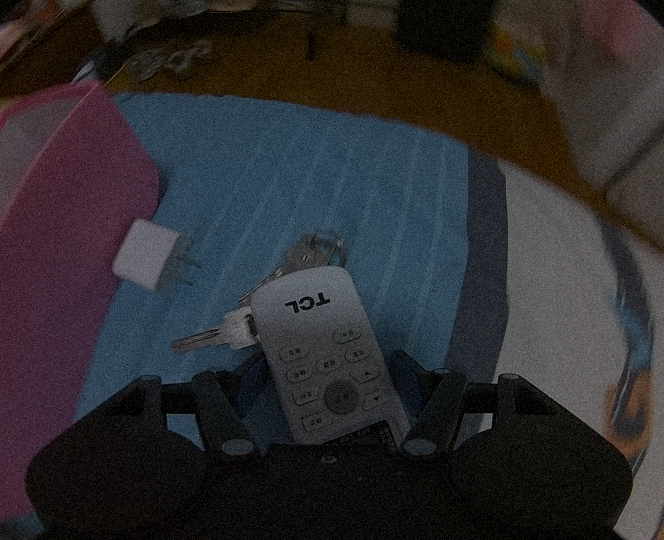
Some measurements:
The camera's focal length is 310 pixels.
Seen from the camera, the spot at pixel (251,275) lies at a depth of 17 centimeters.
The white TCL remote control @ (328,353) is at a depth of 12 centimeters.
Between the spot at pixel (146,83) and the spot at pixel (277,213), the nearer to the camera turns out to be the spot at pixel (277,213).
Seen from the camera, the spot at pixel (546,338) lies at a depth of 15 centimeters.
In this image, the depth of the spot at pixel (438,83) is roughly 87 centimeters.
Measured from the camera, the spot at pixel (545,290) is 16 centimeters away.
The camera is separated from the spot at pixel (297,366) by 12 centimeters.
